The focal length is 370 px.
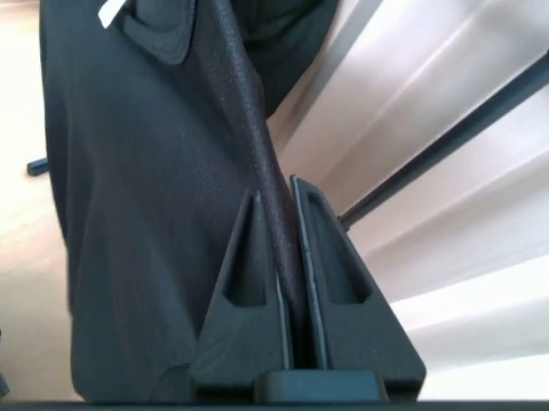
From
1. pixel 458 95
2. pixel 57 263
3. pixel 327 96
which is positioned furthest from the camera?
pixel 57 263

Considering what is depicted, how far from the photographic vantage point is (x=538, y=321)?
0.69 meters

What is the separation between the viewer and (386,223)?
2.672 feet

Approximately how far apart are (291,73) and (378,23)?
0.17m

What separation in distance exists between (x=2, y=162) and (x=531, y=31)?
1274 millimetres

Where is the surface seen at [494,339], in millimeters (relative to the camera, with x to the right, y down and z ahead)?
(456, 280, 787)

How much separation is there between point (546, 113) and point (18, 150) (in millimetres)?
1291

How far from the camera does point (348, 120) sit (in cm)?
74.7

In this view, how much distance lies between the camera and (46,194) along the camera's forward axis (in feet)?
3.50

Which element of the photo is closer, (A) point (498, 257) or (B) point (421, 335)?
(A) point (498, 257)

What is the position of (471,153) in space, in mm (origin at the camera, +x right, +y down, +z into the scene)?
(314, -83, 605)

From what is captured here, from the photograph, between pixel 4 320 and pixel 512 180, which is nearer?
pixel 512 180

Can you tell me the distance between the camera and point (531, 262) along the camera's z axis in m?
0.63

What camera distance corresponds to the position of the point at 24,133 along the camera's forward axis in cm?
112.2

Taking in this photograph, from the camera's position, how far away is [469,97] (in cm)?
56.3

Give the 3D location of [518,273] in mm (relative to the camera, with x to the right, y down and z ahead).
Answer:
(420, 118, 657)

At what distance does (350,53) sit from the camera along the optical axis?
2.192ft

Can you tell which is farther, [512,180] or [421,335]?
[421,335]

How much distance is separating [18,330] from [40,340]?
0.06 meters

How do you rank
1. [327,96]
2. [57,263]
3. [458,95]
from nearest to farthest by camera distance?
[458,95], [327,96], [57,263]

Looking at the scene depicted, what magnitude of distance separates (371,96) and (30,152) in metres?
1.03

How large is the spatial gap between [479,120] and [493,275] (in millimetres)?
474

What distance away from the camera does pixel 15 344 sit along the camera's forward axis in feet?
2.88
